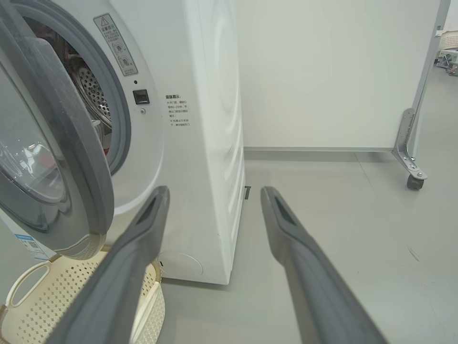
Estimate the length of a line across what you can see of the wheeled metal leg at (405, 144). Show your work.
True span ≈ 24.8 cm
Endpoints: (401, 118), (413, 189)
Apparent span = sqrt((413 - 401)^2 + (189 - 118)^2) = 72 px
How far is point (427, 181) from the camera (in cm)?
77.5
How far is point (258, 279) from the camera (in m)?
0.57
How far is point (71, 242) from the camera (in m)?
0.33
